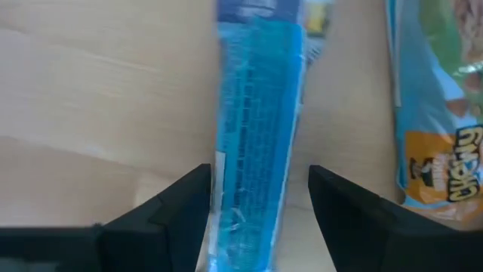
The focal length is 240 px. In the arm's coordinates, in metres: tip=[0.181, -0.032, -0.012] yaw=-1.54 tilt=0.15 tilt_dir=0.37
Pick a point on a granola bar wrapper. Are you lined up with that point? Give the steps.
Granola bar wrapper: at (437, 143)
Going straight down, the gripper lands at: (264, 176)
Gap right in the image ≈ 0.067 m
Gap up in the image ≈ 0.018 m
Image right, in the arm's axes = (cos(yaw), sin(yaw)) = (cos(-1.54), sin(-1.54)) = (0.031, -1.000)
Image up, in the arm's axes = (-sin(yaw), cos(yaw)) = (1.000, 0.031)
Move = gap right × image right + gap up × image up = 0.067 × (0.031, -1.000) + 0.018 × (1.000, 0.031) = (0.020, -0.066) m
Target = tip + move = (0.181, -0.032) + (0.020, -0.066) = (0.201, -0.098) m
Distance to move = √(0.020² + (-0.066)²) = 0.069 m
Lined up (within 0.02 m)? 0.069 ≥ 0.02, so no
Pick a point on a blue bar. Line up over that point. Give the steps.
Blue bar: at (256, 129)
Going straight down, the gripper lands at: (264, 176)
Gap right in the image ≈ -0.003 m
Gap up in the image ≈ 0.024 m
Image right, in the arm's axes = (cos(yaw), sin(yaw)) = (cos(-1.54), sin(-1.54)) = (0.031, -1.000)
Image up, in the arm's axes = (-sin(yaw), cos(yaw)) = (1.000, 0.031)
Move = gap right × image right + gap up × image up = -0.003 × (0.031, -1.000) + 0.024 × (1.000, 0.031) = (0.024, 0.004) m
Target = tip + move = (0.181, -0.032) + (0.024, 0.004) = (0.205, -0.028) m
Distance to move = √(0.024² + 0.004²) = 0.024 m
Lined up before the move (within 0.02 m)? 0.024 ≥ 0.02, so no
